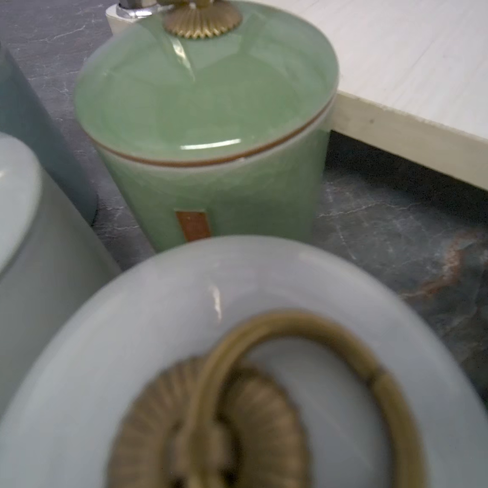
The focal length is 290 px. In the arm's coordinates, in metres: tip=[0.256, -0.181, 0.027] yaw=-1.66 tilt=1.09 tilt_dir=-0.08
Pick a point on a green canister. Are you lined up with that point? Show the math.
Green canister: at (203, 97)
Going straight down, the gripper lands at: (249, 421)
Error right in the picture ≈ -0.009 m
Error up in the picture ≈ 0.056 m
Picture right, in the arm's axes = (cos(yaw), sin(yaw)) = (cos(-1.66), sin(-1.66)) = (-0.089, -0.996)
Picture up, in the arm's axes = (-sin(yaw), cos(yaw)) = (0.996, -0.089)
Move = error right * picture right + error up * picture up = -0.009 * (-0.089, -0.996) + 0.056 * (0.996, -0.089) = (0.057, 0.004) m
Target = tip + move = (0.256, -0.181) + (0.057, 0.004) = (0.313, -0.177) m
Length of the move = sqrt(0.057^2 + 0.004^2) = 0.057 m
Lined up (within 0.02 m)? 0.057 >= 0.02, so no
